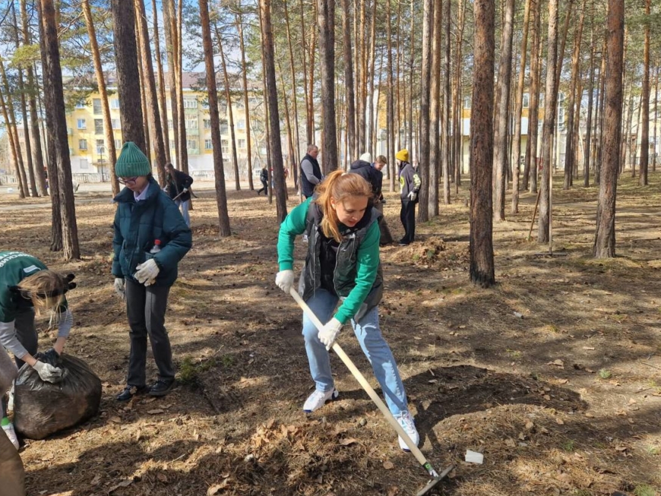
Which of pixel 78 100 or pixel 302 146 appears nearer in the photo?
pixel 78 100

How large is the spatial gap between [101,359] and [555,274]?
280 inches

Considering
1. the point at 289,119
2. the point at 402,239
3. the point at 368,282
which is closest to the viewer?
the point at 368,282

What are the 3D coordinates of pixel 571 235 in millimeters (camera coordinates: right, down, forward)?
(5955, -319, 11568)

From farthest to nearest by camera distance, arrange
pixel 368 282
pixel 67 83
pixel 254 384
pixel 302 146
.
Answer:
pixel 302 146, pixel 67 83, pixel 254 384, pixel 368 282

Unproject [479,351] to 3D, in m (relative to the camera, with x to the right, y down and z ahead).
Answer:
(1.67, 1.16, 5.24)

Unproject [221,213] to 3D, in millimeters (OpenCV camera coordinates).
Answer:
(-2940, -920, 12413)

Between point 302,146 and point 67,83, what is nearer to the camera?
point 67,83

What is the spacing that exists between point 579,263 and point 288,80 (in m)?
27.8

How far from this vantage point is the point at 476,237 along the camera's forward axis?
7.22 meters

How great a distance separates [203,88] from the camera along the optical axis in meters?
27.5

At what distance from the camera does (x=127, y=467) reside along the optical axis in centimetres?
322

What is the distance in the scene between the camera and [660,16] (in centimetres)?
1445

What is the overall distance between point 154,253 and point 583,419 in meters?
3.79

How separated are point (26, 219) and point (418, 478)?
1836cm

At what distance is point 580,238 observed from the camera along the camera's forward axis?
11.1m

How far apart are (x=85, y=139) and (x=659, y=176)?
215ft

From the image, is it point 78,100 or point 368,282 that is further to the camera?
point 78,100

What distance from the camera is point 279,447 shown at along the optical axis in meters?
3.42

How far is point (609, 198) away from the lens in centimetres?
846

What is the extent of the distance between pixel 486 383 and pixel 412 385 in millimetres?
685

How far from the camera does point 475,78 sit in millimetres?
6977

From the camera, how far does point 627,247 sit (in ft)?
32.7
